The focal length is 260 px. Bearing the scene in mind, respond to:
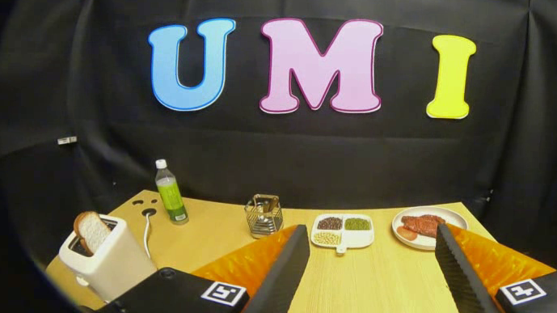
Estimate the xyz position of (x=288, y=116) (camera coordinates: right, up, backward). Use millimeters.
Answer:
(26, 132, -776)

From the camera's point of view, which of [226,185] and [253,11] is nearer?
[253,11]

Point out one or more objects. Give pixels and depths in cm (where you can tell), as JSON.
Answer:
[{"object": "bottle", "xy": [170, 192], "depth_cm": 71.1}, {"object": "toaster", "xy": [105, 262]}, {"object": "wooden table", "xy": [354, 298], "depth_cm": 42.4}]

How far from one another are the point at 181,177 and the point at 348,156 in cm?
60.1

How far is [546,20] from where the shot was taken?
1.459 feet

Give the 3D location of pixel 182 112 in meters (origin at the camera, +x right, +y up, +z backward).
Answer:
(-0.335, 0.149, -0.849)

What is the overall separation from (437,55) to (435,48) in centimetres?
2.8

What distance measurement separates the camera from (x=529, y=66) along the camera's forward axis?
0.550 m

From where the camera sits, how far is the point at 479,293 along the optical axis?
62 millimetres

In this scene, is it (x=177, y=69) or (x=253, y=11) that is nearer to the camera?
(x=253, y=11)

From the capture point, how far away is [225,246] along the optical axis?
0.646 metres

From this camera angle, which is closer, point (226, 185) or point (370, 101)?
point (370, 101)

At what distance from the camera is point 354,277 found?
48.8cm

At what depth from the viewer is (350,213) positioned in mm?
762

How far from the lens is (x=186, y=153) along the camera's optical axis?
0.894 m

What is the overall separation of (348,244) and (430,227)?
208mm

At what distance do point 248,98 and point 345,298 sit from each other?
64.7cm

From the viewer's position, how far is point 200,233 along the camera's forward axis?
71.0 centimetres
